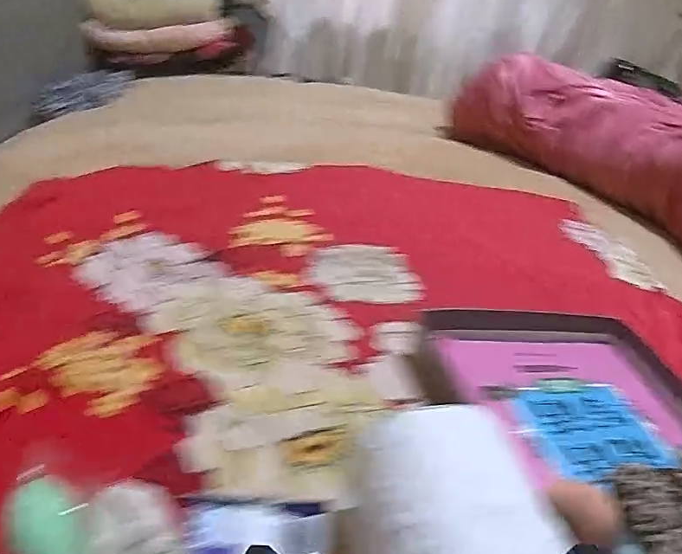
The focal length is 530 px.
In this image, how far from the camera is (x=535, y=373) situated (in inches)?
16.20

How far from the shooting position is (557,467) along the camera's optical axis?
0.32m

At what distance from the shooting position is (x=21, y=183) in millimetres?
711

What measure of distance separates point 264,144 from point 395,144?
11.25 inches

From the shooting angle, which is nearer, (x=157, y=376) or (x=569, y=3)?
(x=157, y=376)

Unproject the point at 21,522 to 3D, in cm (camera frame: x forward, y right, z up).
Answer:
(20.4, -16.1, -10.3)

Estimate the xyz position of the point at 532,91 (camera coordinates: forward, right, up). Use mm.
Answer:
(1155, 424, 461)

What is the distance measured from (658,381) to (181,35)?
6.109 ft

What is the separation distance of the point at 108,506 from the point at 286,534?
95 mm

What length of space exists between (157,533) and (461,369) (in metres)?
0.26

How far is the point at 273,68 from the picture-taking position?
276.4 centimetres

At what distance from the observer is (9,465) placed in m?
0.27

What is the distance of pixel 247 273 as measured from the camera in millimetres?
519

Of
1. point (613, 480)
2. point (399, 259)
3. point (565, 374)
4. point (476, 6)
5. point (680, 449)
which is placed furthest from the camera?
point (476, 6)

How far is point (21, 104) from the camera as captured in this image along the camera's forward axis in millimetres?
1118

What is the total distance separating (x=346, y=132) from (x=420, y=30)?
201.9 centimetres

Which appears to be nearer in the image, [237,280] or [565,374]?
[565,374]

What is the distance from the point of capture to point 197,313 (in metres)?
0.45

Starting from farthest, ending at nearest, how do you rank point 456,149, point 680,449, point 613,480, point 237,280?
1. point 456,149
2. point 237,280
3. point 680,449
4. point 613,480

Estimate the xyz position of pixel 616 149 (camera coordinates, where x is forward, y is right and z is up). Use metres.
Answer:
(1.010, 0.563, 0.304)

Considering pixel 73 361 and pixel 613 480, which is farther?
pixel 73 361

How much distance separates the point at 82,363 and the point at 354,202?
0.42 metres

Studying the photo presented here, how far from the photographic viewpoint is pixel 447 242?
2.113 feet
